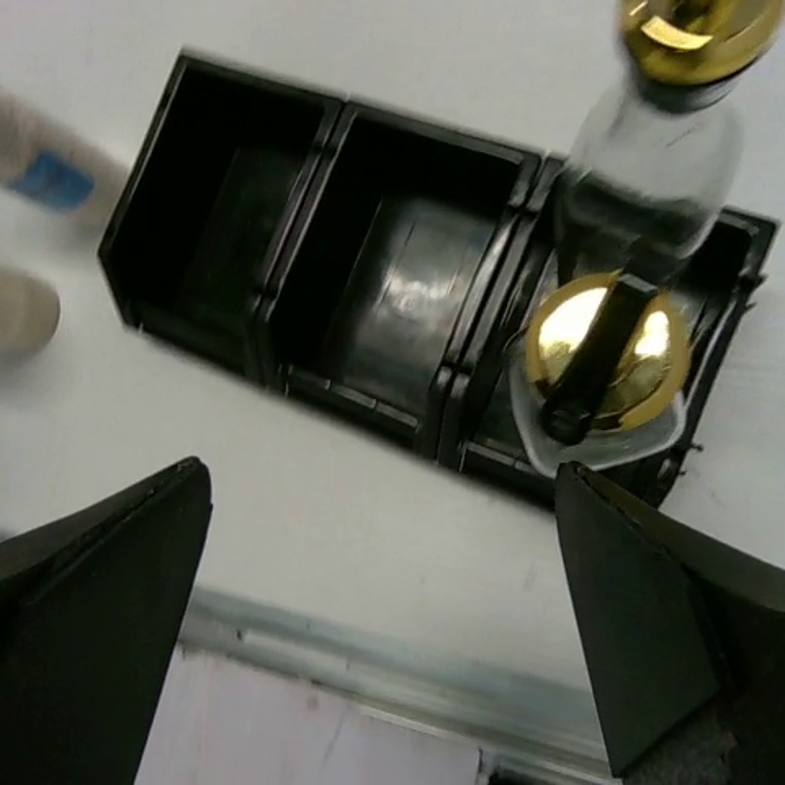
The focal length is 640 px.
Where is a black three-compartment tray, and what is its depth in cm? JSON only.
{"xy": [349, 252], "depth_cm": 42.7}
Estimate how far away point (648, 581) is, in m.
0.09
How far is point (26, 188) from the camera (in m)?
0.42
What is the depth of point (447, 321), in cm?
42.2
